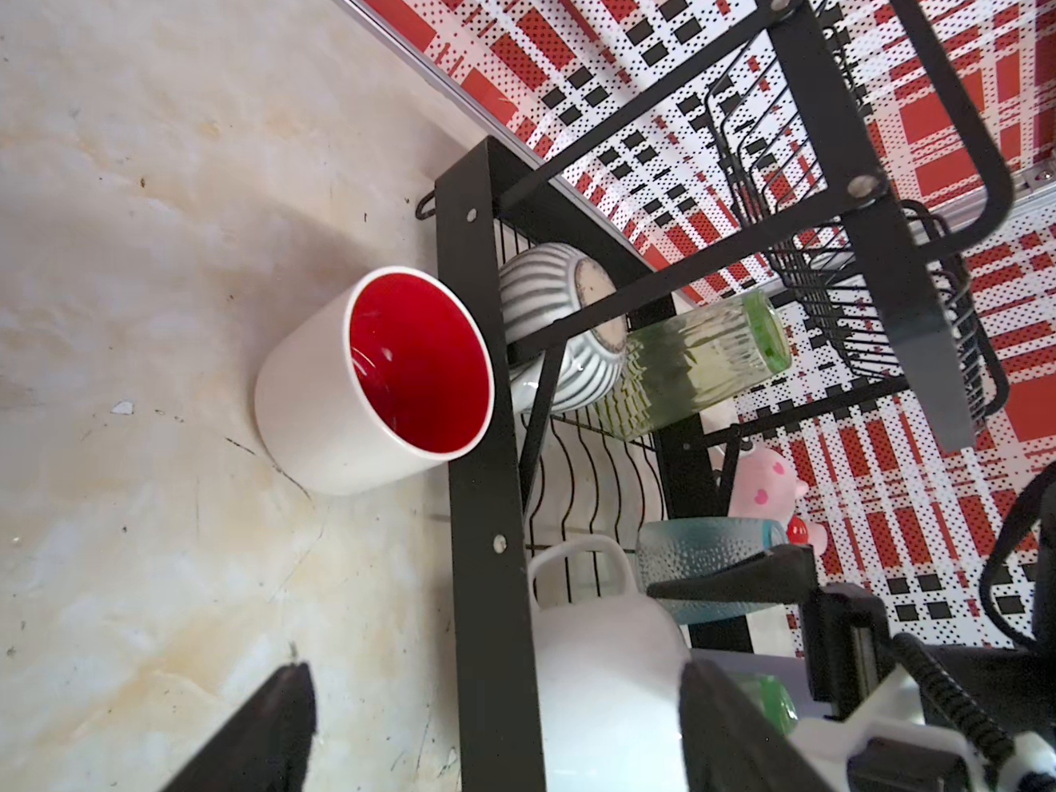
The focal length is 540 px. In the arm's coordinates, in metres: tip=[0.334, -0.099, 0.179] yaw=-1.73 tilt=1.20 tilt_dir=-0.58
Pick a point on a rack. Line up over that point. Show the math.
Rack: pixel (882, 280)
Spot straight below the gripper: (153, 715)
Error right in the picture ≈ 0.119 m
Error up in the picture ≈ 0.121 m
Picture right, in the arm's axes = (cos(yaw), sin(yaw)) = (cos(-1.73), sin(-1.73)) = (-0.159, -0.987)
Picture up, in the arm's axes = (-sin(yaw), cos(yaw)) = (0.987, -0.159)
Move = error right × picture right + error up × picture up = 0.119 × (-0.159, -0.987) + 0.121 × (0.987, -0.159) = (0.101, -0.137) m
Target = tip + move = (0.334, -0.099) + (0.101, -0.137) = (0.435, -0.236) m
Distance to move = √(0.101² + (-0.137)²) = 0.170 m
Already lined up (within 0.02 m)? 0.170 ≥ 0.02, so no
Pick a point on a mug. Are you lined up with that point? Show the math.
Mug: pixel (349, 436)
Spot straight below the gripper: (153, 715)
Error right in the picture ≈ 0.022 m
Error up in the picture ≈ 0.090 m
Picture right, in the arm's axes = (cos(yaw), sin(yaw)) = (cos(-1.73), sin(-1.73)) = (-0.159, -0.987)
Picture up, in the arm's axes = (-sin(yaw), cos(yaw)) = (0.987, -0.159)
Move = error right × picture right + error up × picture up = 0.022 × (-0.159, -0.987) + 0.090 × (0.987, -0.159) = (0.085, -0.036) m
Target = tip + move = (0.334, -0.099) + (0.085, -0.036) = (0.419, -0.135) m
Distance to move = √(0.085² + (-0.036)²) = 0.092 m
Lined up (within 0.02 m)? 0.092 ≥ 0.02, so no
